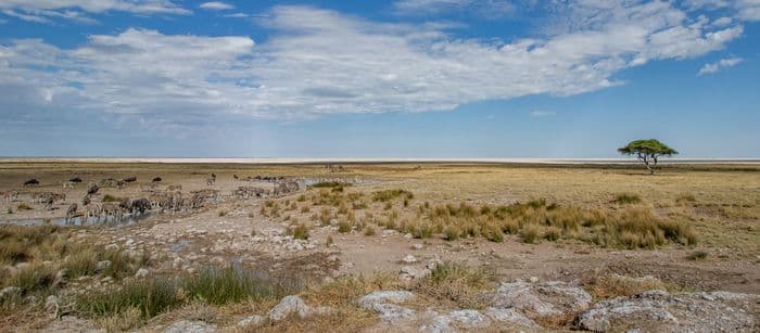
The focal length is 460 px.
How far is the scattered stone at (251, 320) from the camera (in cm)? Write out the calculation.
Endpoints: (236, 324), (263, 318)
Real span ≈ 35.9 cm
Span in the image = √((263 - 236)² + (324 - 318)²) = 28 px
Distance from the camera = focal length × real span / span in the image = 460 × 35.9 / 28 = 589.8 cm
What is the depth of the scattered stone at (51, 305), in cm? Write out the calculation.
Endpoints: (52, 294), (54, 317)
Real span ≈ 37.1 cm
Span in the image = √((54 - 52)² + (317 - 294)²) = 23 px
Distance from the camera = focal length × real span / span in the image = 460 × 37.1 / 23 = 742.0 cm
